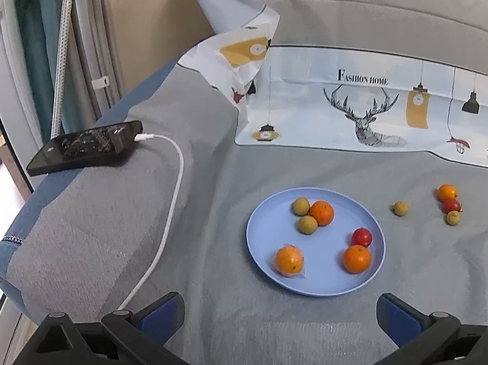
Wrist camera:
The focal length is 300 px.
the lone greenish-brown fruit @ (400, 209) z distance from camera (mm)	482
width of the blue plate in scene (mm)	199
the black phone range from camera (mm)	282
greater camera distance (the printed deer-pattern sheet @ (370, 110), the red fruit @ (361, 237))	printed deer-pattern sheet
